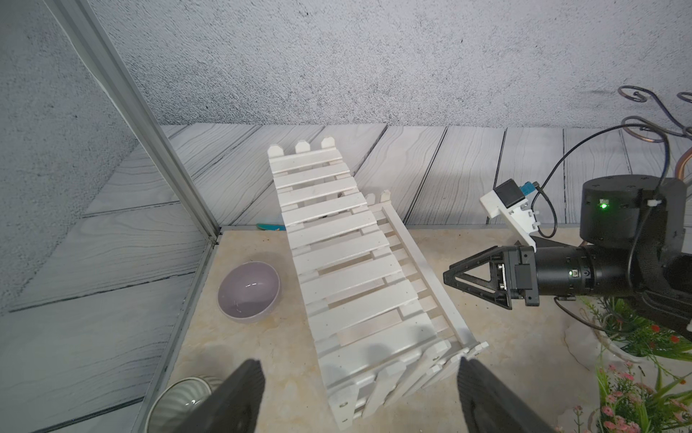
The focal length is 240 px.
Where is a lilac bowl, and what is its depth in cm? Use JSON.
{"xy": [248, 292], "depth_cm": 49.7}
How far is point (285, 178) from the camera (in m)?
0.314
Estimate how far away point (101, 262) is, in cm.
36.2
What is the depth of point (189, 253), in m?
0.551
